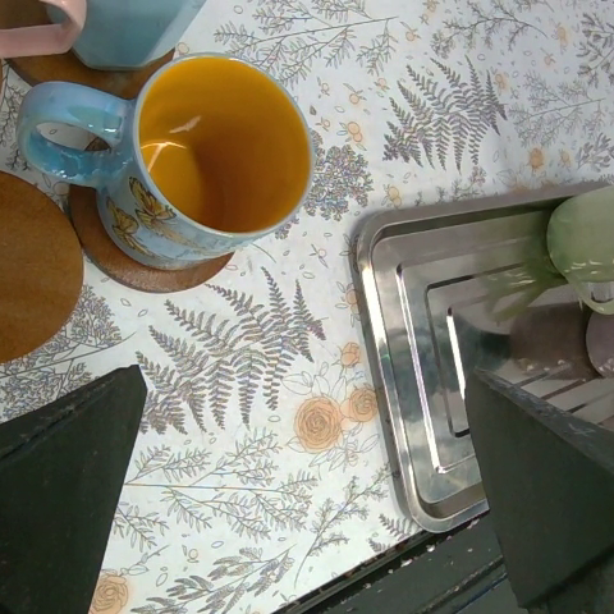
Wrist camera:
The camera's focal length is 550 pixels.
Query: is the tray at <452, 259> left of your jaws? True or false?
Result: false
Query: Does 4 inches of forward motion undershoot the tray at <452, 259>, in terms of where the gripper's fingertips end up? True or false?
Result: true
